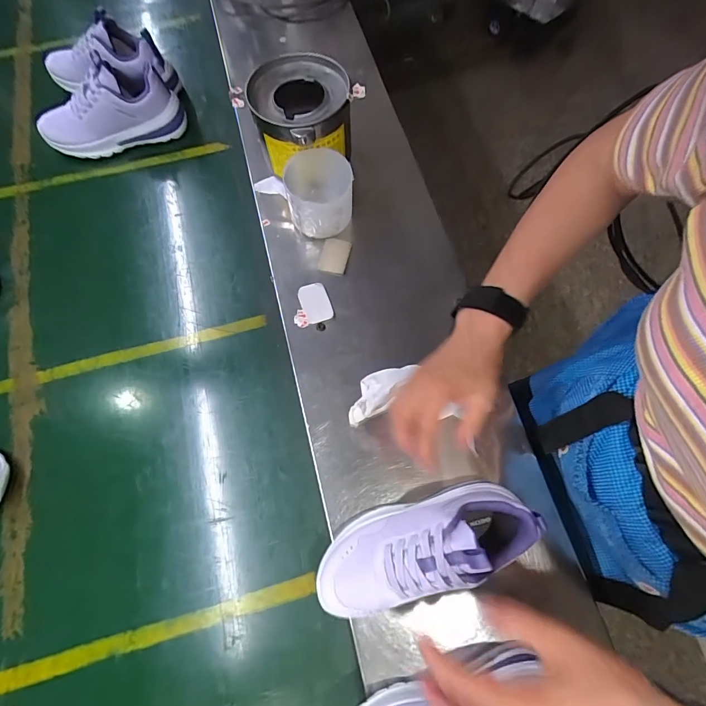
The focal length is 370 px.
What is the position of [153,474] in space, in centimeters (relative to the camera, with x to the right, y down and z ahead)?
(-25.7, 15.6, 47.9)

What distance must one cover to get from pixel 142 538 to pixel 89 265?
406 mm

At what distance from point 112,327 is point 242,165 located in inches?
13.61

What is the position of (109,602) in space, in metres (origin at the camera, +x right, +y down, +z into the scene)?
(-0.285, 0.291, 0.436)

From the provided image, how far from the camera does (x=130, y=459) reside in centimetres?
48.5

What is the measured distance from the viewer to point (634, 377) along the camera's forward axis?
354mm

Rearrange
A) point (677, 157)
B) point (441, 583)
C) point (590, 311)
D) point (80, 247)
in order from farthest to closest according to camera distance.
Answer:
point (590, 311)
point (80, 247)
point (441, 583)
point (677, 157)

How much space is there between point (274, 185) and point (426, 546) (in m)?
0.534

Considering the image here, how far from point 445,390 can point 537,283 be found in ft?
0.410

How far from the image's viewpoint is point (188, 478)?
1.575 ft

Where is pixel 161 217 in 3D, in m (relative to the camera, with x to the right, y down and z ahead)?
(-0.307, -0.217, 0.598)

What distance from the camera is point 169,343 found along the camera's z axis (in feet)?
1.755

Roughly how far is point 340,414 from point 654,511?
321mm

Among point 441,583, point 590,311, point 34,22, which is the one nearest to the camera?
point 441,583

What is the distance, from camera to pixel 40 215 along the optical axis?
0.596 meters

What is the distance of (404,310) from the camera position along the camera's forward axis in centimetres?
53.2

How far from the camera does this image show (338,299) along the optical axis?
524 millimetres

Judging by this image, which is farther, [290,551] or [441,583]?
[290,551]

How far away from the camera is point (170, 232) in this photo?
59.2 centimetres

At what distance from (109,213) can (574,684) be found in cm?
78.0

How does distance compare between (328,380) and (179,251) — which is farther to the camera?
(179,251)

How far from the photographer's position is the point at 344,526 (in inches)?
16.94

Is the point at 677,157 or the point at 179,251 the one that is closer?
the point at 677,157
